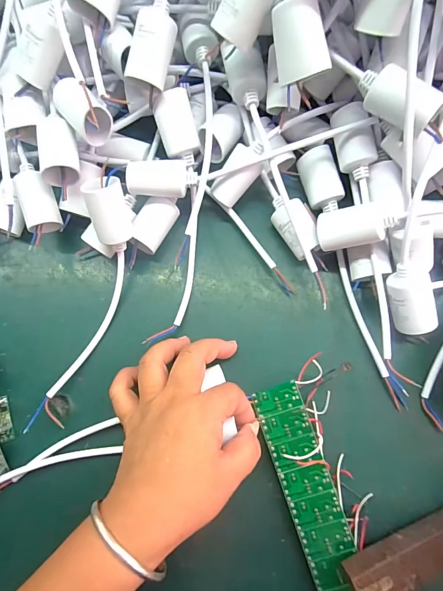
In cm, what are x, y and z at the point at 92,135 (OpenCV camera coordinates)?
(-9.4, -11.6, 27.1)

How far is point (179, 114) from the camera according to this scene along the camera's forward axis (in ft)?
0.948

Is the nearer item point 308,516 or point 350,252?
point 308,516

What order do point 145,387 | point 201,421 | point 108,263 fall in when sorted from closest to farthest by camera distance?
point 201,421 → point 145,387 → point 108,263

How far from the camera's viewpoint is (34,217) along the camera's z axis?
0.965 ft

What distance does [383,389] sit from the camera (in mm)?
287

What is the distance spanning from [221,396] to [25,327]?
18.6 centimetres

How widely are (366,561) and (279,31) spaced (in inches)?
13.69

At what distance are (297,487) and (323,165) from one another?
249mm

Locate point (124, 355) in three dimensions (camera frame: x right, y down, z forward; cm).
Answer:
(-8.2, 5.1, 30.3)

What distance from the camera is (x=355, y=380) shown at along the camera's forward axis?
28.9 centimetres

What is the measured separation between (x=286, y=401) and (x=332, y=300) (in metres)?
0.093

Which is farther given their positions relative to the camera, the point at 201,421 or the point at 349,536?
the point at 349,536

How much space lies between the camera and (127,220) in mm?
286

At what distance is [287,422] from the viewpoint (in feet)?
0.893

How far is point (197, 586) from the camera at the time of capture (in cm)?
25.9

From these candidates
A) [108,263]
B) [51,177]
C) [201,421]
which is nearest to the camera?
[201,421]

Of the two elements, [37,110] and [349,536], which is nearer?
[349,536]

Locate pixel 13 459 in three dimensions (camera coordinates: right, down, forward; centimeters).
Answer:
(-16.9, 13.4, 28.7)

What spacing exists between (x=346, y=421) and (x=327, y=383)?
0.105 feet

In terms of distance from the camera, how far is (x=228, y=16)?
24.1cm

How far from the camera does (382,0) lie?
0.730 ft

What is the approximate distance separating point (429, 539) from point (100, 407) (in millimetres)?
253
